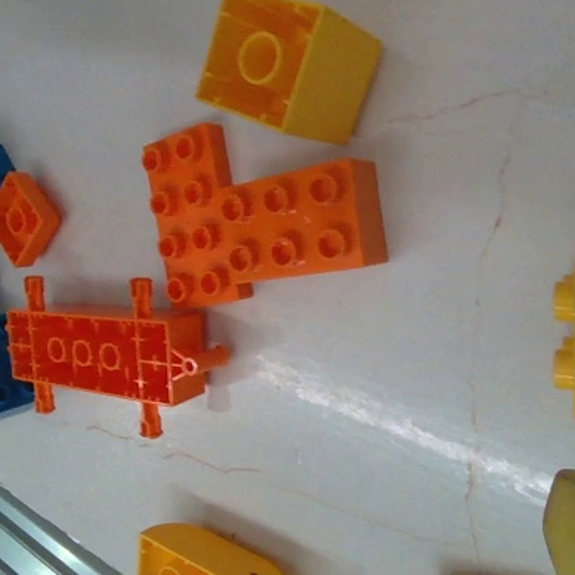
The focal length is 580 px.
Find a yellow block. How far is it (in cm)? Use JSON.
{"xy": [288, 65], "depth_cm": 14.9}
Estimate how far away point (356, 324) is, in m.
0.189
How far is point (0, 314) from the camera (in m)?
0.285
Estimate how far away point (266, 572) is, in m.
0.208
